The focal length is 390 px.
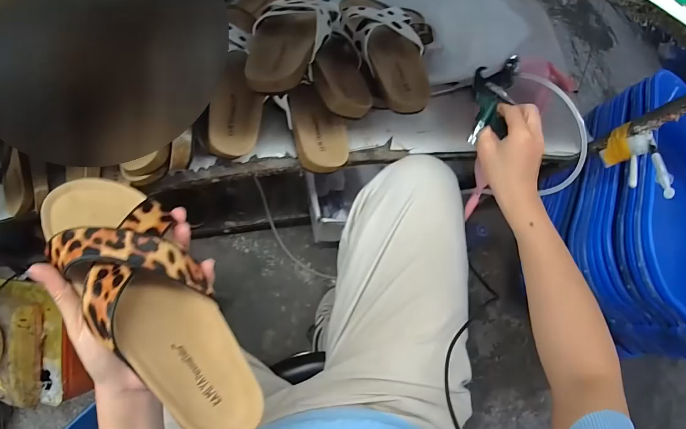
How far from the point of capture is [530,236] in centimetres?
37.3

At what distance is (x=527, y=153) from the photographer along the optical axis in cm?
37.5

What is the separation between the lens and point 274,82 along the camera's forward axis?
0.434 meters

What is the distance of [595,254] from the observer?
62.6cm

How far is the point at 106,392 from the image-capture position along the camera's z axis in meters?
0.228

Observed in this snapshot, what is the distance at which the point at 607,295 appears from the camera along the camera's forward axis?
0.619 meters

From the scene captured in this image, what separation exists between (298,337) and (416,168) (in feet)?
1.972

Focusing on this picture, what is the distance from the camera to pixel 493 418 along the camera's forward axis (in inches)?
37.24

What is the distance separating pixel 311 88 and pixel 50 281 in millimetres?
417

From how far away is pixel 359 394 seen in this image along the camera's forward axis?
1.335 ft

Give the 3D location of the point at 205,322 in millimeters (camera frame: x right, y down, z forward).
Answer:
(-101, 76, 260)

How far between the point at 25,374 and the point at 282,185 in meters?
0.706

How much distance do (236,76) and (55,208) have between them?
1.069 feet

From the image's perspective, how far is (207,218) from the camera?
86.7cm

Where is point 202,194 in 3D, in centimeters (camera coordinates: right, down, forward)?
(-31.4, -5.4, 82.3)

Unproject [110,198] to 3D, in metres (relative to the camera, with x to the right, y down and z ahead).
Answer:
(-0.175, -0.019, 0.254)

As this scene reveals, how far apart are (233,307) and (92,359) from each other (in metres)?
0.720
